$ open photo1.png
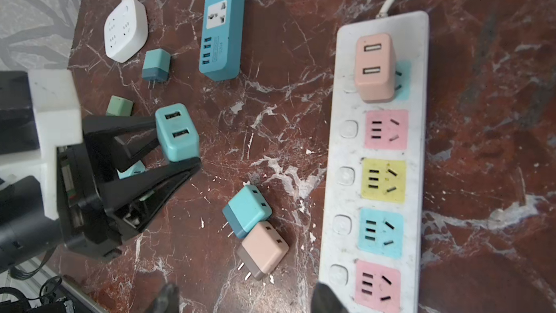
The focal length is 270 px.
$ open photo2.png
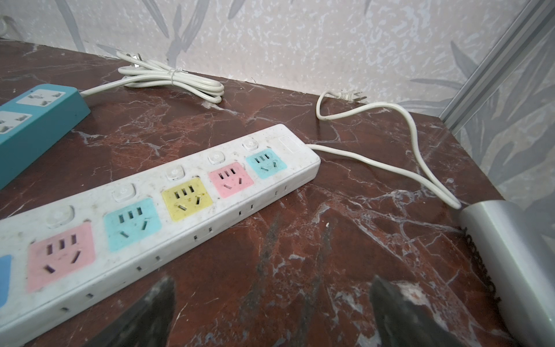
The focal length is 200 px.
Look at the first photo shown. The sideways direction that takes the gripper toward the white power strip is right.
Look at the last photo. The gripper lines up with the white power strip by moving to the left.
